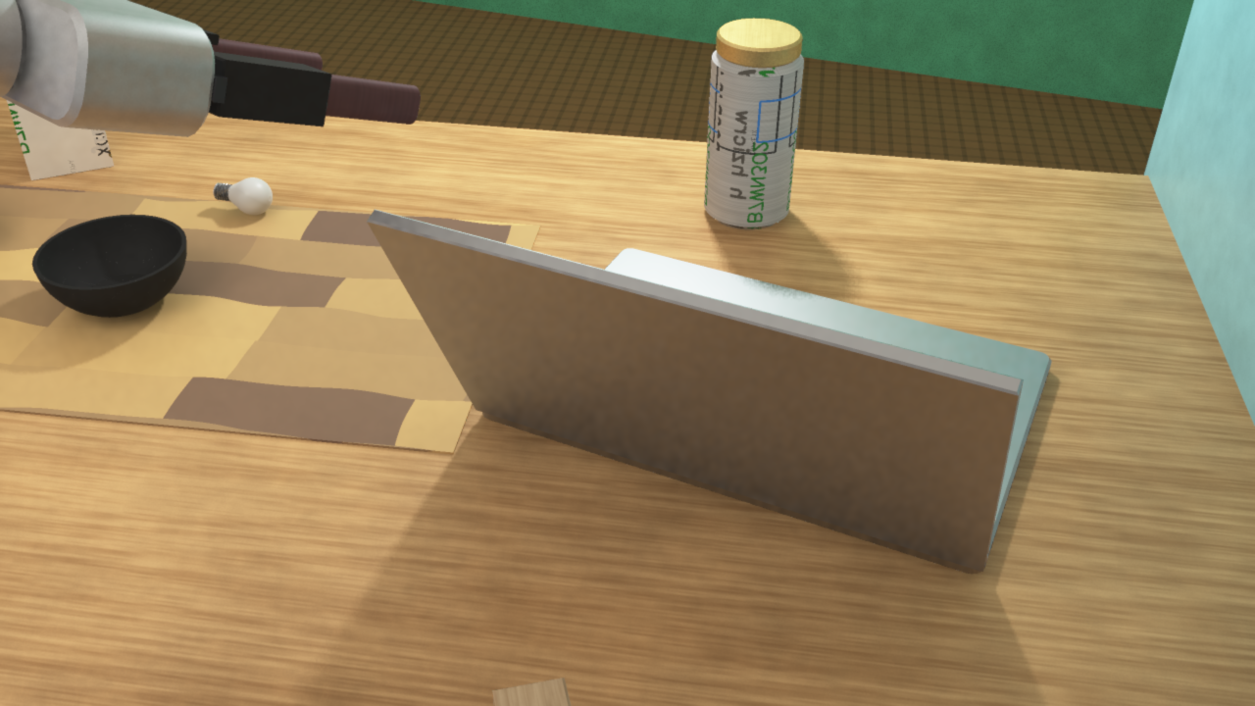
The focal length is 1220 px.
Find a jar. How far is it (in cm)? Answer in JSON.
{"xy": [753, 123], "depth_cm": 90.0}
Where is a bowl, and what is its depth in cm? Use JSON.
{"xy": [113, 263], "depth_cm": 88.6}
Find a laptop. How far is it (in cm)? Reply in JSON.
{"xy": [735, 384], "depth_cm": 58.3}
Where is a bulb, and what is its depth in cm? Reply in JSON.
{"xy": [246, 195], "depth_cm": 94.8}
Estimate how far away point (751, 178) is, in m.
0.927
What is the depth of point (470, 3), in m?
3.215
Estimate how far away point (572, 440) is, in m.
0.737
